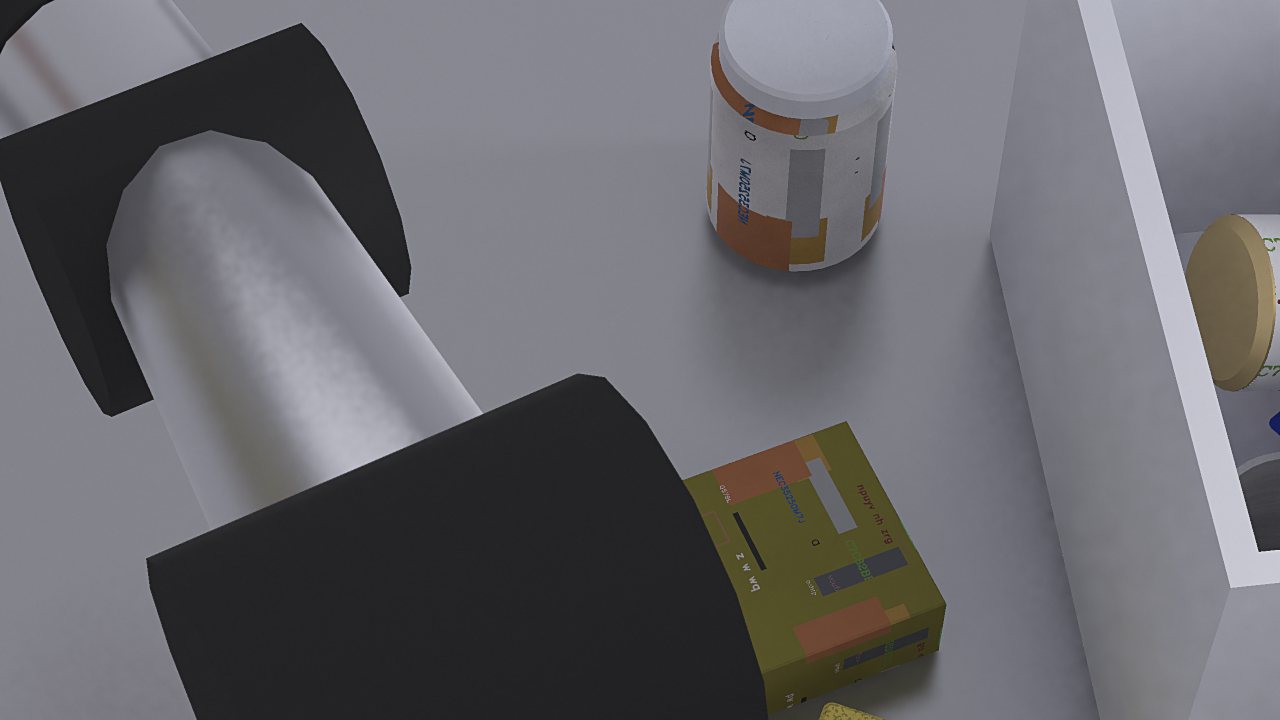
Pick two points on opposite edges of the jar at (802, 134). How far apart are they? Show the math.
Actual size ≈ 7.3 cm
Edge pixels: (708, 131), (889, 137)
Size in pixels = √((889 − 708)² + (137 − 131)²) = 181 px
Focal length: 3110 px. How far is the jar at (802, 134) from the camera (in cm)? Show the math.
Depth = focal length × actual size ÷ size in pixels = 3110 × 7.3 ÷ 181 = 125.4 cm
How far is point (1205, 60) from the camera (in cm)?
122.4
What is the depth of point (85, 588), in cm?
122.8
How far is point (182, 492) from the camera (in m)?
1.25
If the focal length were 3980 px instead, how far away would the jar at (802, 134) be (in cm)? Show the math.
Depth = focal length × actual size ÷ size in pixels = 3980 × 7.3 ÷ 181 = 160.5 cm
